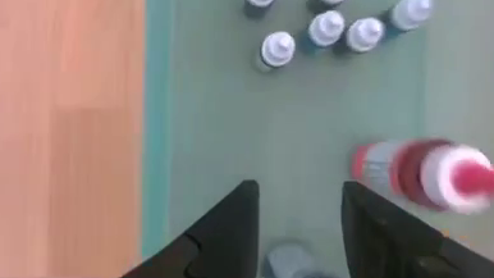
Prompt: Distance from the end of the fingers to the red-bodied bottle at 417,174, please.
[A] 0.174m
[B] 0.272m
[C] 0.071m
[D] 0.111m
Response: D

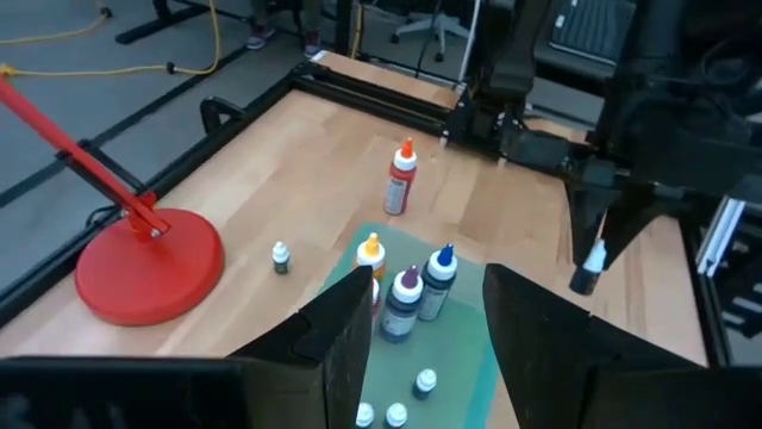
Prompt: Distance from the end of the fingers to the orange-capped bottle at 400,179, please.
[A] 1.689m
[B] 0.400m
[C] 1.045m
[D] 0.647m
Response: B

